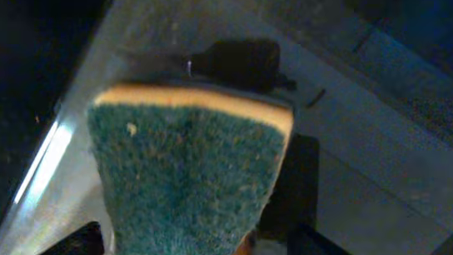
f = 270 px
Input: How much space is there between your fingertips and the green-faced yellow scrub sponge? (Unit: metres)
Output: 0.031 meters.
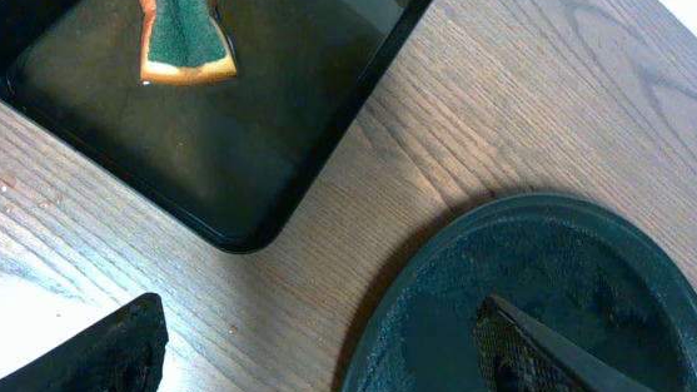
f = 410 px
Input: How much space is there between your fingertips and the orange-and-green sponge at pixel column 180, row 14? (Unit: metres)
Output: 0.209 meters.
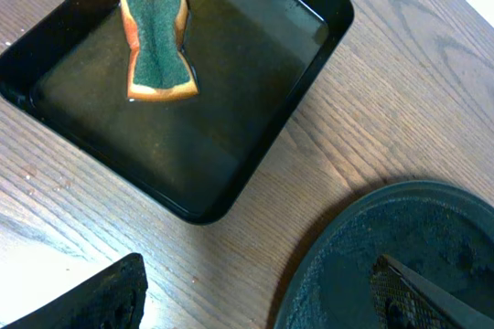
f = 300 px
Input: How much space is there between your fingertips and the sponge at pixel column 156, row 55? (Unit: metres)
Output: 0.206 meters.
